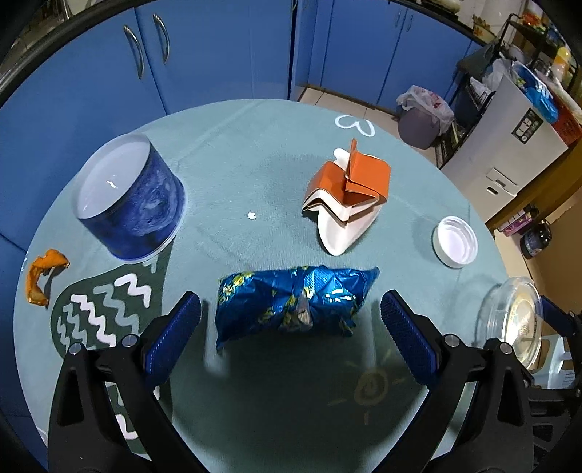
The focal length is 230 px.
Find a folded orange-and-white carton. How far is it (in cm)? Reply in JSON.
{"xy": [349, 193], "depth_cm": 13.3}
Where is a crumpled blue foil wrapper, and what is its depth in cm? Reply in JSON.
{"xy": [291, 302], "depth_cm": 10.3}
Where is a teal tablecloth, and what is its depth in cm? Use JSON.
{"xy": [254, 163], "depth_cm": 17.1}
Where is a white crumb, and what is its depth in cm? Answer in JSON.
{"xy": [251, 215], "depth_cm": 14.9}
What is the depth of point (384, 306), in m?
0.107
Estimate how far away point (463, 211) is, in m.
0.161
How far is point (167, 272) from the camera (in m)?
0.129
